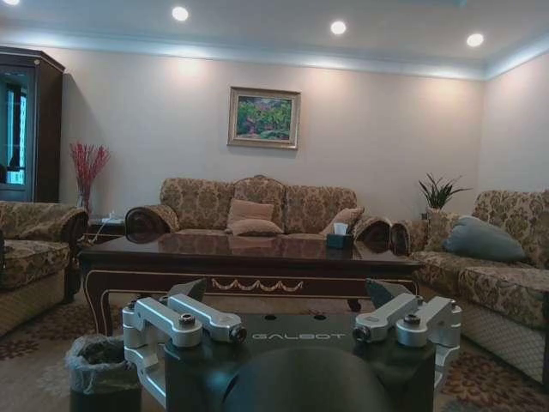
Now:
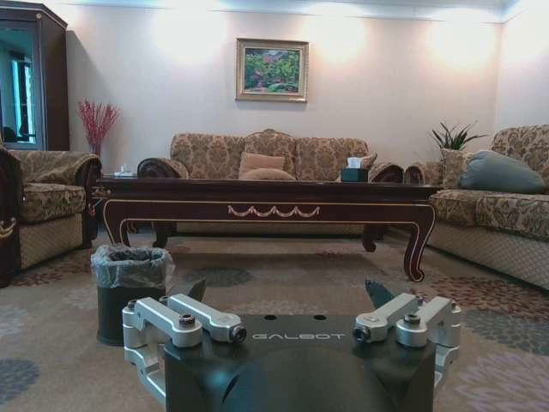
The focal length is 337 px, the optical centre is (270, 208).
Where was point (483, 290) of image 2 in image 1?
[464, 371]
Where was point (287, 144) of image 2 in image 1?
[277, 191]
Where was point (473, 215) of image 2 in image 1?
[455, 285]
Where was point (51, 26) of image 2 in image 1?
[49, 70]
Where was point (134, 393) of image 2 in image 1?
out of view
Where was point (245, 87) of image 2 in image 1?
[237, 133]
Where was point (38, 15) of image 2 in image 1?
[36, 62]
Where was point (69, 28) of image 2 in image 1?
[66, 71]
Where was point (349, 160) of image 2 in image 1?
[336, 222]
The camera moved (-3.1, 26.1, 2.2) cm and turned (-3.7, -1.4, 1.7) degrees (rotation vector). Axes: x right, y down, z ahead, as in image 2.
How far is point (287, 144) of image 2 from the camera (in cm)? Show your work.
Match in image 1: (277, 191)
Lens distortion: small
Corrected for the turn = (277, 191) rotated by (3.7, 1.4, -1.7) degrees = (284, 169)
Disparity in y = 169 - 144 = 25 px
Pixels from centre = 169 - 208 = -39 px
Depth = (focal length * move down - pixels from centre * move ahead) / disparity = (337 * 26.1 - (-39) * 2.2) / 25 = (8795.7 - (-85.8)) / 25 = 8881.5 / 25 = 355.3 cm
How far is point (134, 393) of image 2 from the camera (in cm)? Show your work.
Match in image 1: out of view, so can't triangulate
Depth by eye ~ 82.1 cm
